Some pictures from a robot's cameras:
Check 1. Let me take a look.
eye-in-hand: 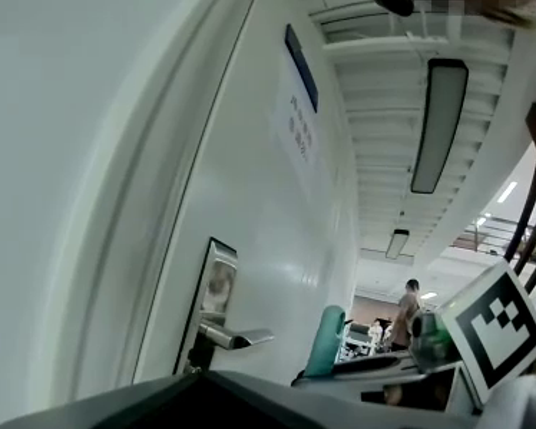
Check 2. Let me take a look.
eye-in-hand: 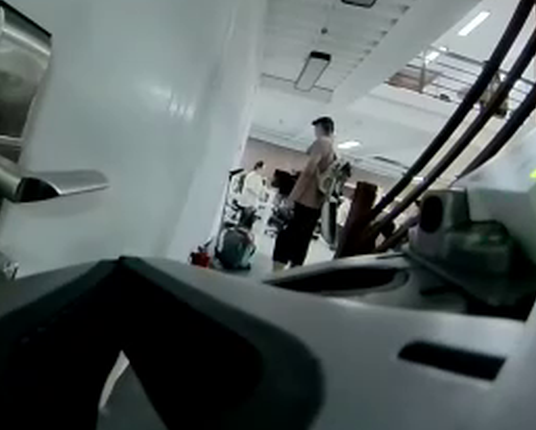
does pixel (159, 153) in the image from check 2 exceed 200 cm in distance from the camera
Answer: no
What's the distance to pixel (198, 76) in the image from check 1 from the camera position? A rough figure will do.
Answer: The picture puts pixel (198, 76) in the image from check 1 at a depth of 25 cm.
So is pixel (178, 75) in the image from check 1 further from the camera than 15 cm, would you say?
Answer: yes
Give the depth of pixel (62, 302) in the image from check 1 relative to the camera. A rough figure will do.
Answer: Pixel (62, 302) in the image from check 1 lies at roughly 10 cm from the camera.
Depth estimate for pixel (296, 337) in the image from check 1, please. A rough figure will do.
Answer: The camera is separated from pixel (296, 337) in the image from check 1 by 76 cm.
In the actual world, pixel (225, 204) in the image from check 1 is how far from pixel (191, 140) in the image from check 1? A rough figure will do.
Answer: Measured in 3D, the distance from pixel (225, 204) in the image from check 1 to pixel (191, 140) in the image from check 1 is 11 cm.
